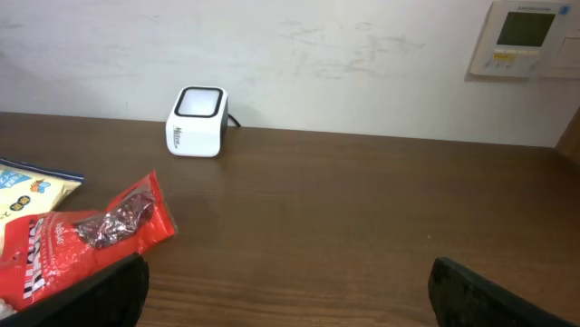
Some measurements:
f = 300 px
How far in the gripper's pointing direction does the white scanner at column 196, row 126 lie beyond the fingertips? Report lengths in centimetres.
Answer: About 38.4 centimetres, forward only.
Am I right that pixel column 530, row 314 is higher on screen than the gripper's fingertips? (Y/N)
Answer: N.
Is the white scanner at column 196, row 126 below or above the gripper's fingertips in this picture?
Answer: In the picture, the white scanner at column 196, row 126 is above the gripper's fingertips.
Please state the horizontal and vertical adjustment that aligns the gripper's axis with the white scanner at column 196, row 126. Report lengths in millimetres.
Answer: It's 150 millimetres to the left and 74 millimetres down.
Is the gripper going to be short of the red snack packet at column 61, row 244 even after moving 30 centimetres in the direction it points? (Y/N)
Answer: N
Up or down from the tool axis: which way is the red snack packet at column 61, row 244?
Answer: You'd move down.
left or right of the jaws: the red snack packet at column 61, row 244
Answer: I'm going with left.
